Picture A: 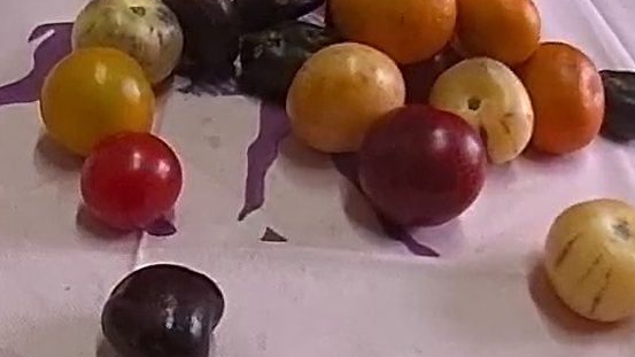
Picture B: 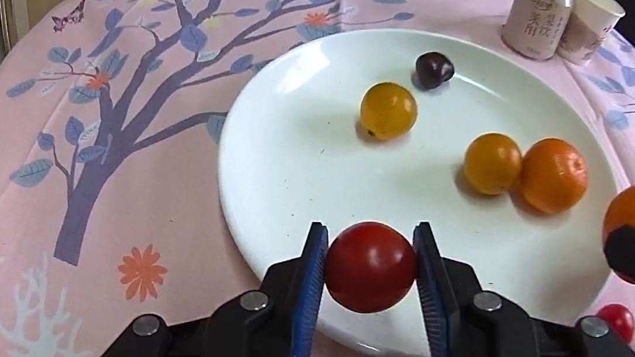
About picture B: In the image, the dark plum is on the right.
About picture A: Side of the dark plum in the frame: left.
